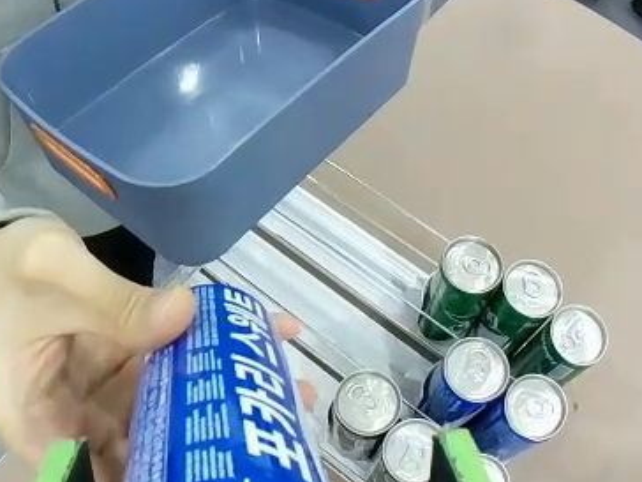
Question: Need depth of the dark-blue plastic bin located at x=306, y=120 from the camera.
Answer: That's 37.9 cm.

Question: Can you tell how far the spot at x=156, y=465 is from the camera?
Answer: The camera is 12.2 cm from the spot at x=156, y=465.

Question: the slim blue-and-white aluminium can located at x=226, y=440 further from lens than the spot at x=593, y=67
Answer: no

